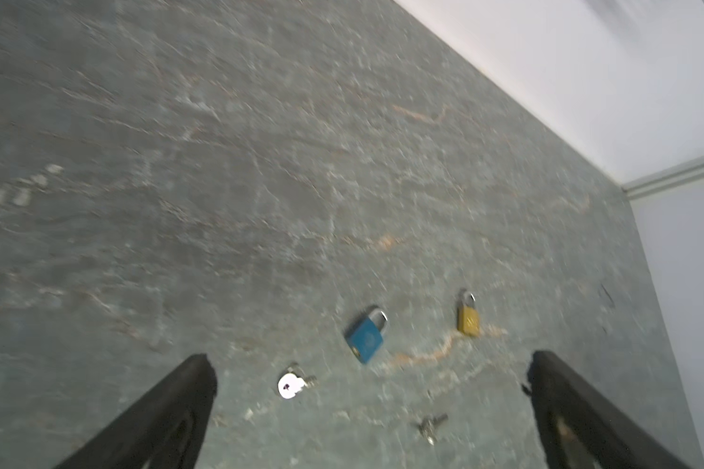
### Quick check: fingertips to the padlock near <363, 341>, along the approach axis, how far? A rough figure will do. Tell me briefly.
Around 12 cm to go.

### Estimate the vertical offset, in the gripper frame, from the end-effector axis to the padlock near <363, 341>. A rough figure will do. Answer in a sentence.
Shift 13 cm down.

